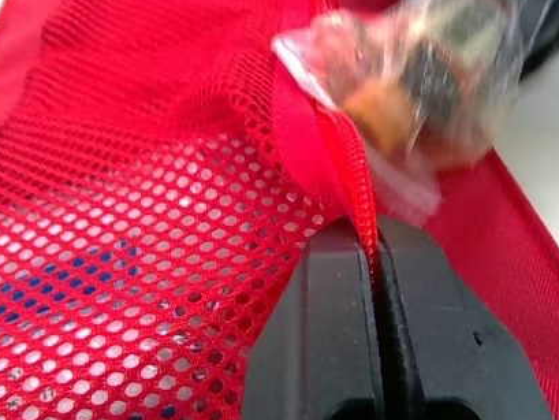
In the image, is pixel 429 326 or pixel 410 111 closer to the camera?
pixel 429 326

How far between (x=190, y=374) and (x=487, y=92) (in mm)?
97

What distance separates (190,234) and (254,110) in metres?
0.037

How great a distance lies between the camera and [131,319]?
0.114 meters

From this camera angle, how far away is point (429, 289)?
68mm

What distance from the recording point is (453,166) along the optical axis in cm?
13.6

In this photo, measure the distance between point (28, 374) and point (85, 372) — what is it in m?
0.012

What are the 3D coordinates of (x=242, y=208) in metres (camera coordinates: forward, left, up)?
(0.125, 0.008, 0.000)

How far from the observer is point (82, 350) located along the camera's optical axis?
4.41 inches

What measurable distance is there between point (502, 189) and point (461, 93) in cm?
2.6

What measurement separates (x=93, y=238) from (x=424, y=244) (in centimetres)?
8.4

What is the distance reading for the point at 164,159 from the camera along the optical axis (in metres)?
0.142

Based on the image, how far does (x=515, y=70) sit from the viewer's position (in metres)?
0.137

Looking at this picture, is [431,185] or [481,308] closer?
[481,308]

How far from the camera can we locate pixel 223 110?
14.5 centimetres

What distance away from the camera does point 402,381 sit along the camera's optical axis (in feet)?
0.198

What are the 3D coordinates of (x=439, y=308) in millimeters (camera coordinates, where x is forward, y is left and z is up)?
(65, -20, -12)

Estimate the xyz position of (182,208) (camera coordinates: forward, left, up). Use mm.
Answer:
(129, 22, 0)

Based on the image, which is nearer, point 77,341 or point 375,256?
point 375,256

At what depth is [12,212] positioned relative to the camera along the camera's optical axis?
14.4 cm
